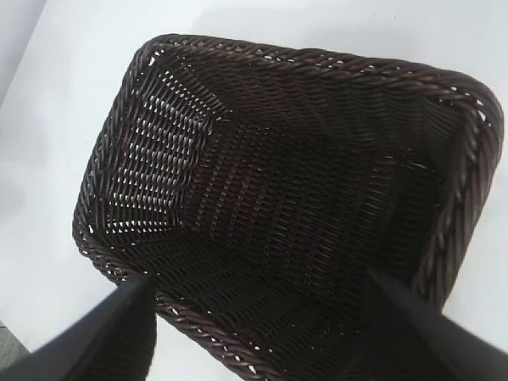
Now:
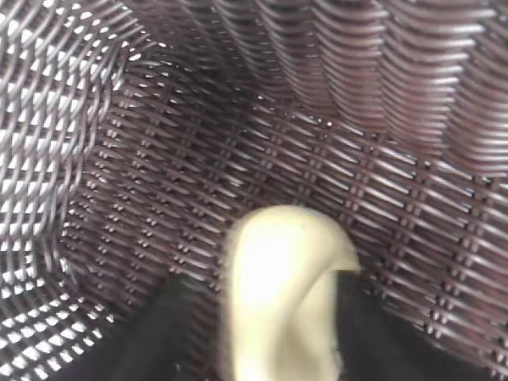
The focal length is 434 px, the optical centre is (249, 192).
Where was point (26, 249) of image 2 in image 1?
[164, 212]
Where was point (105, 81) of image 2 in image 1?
[204, 130]
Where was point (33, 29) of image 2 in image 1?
[175, 106]
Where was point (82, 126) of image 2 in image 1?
[193, 152]
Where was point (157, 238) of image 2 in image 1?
[227, 203]
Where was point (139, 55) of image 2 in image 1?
[220, 117]
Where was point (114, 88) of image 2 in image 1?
[208, 134]
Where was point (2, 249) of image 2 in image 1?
[154, 210]
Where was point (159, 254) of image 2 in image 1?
[227, 211]
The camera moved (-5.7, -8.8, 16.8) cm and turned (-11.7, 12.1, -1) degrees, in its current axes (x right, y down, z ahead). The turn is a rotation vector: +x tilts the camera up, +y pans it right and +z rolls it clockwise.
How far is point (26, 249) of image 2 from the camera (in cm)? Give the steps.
Same point in image 1: (164, 212)
Lens distortion: small
With the camera's turn undone = (164, 212) rotated by (11.7, -12.1, 1) degrees = (62, 118)
Shift in y = 118 − 249 = -131 px
Pixels from centre = 118 − 192 = -74 px
Depth = (focal length × move down − pixels from centre × move ahead) / shift = (434 × (-8.8) − (-74) × 16.8) / (-131) = (-3819.2 − (-1243.2)) / (-131) = -2576 / (-131) = 19.7 cm
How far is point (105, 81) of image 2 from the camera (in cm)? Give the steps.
Same point in image 1: (204, 130)
Lens distortion: small
With the camera's turn undone = (204, 130) rotated by (11.7, -12.1, 1) degrees = (104, 28)
Shift in y = 28 − 81 = -53 px
Pixels from centre = 28 − 192 = -164 px
Depth = (focal length × move down − pixels from centre × move ahead) / shift = (434 × (-8.8) − (-164) × 16.8) / (-53) = (-3819.2 − (-2755.2)) / (-53) = -1064 / (-53) = 20.1 cm
